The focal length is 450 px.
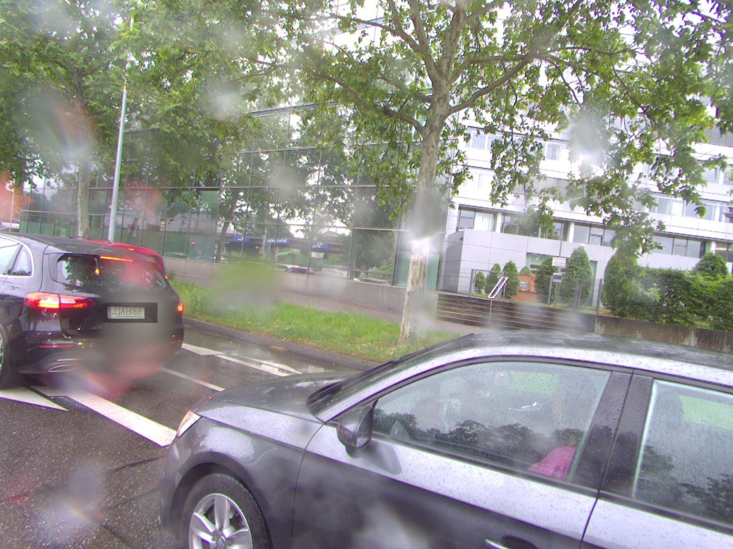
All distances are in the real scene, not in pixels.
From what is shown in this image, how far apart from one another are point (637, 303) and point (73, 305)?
16308 millimetres

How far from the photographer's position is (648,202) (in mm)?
8370

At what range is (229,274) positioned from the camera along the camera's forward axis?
1055 inches

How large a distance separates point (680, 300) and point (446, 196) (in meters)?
8.65

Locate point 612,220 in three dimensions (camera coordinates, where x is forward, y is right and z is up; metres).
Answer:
(9.05, 5.02, 1.07)

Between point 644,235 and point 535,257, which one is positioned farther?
point 535,257

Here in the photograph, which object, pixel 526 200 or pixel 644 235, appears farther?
pixel 526 200

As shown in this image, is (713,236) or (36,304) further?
(713,236)

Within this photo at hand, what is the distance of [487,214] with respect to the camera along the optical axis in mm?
45003

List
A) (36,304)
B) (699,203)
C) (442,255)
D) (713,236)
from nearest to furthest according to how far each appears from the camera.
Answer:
(36,304) < (699,203) < (442,255) < (713,236)

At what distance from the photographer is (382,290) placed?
68.3 ft

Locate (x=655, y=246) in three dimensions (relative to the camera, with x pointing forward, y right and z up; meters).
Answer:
(8.54, 5.61, 0.52)

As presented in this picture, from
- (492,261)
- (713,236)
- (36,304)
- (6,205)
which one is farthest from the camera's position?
(6,205)

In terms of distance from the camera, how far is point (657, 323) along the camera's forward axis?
1470 centimetres

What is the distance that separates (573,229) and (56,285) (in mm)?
46368

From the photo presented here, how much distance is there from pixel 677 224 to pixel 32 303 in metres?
52.6

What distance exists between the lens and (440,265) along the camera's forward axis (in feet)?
63.3

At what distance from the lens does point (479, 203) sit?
4340cm

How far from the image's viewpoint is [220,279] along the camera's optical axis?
2743cm

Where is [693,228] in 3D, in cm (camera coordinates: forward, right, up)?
(4399, 3277, 444)

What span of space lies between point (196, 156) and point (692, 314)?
805 inches

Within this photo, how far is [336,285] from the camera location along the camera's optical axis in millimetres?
22273

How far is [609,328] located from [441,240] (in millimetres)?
7196
